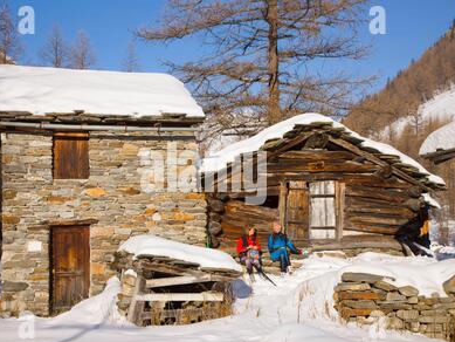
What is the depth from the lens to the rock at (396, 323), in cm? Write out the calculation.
Edges: (386, 323), (404, 323)
Actual size across the line of sight ≈ 30.1 cm
Apparent size = 404 − 386 = 18 px
Focal length ≈ 430 px
Depth = focal length × actual size ÷ apparent size = 430 × 30.1 ÷ 18 = 719.1 cm
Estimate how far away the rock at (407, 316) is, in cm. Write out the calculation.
Edges: (396, 315), (419, 315)
Actual size across the line of sight ≈ 39.3 cm
Apparent size = 419 − 396 = 23 px
Depth = focal length × actual size ÷ apparent size = 430 × 39.3 ÷ 23 = 734.7 cm
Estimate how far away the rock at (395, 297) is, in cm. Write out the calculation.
Edges: (385, 297), (405, 296)
Actual size across the line of sight ≈ 33.3 cm
Apparent size = √((405 − 385)² + (297 − 296)²) = 20 px
Depth = focal length × actual size ÷ apparent size = 430 × 33.3 ÷ 20 = 715.9 cm
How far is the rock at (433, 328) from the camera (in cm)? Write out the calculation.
Edges: (420, 328), (442, 327)
Actual size across the line of sight ≈ 36.9 cm
Apparent size = √((442 − 420)² + (328 − 327)²) = 22 px
Depth = focal length × actual size ÷ apparent size = 430 × 36.9 ÷ 22 = 721.2 cm
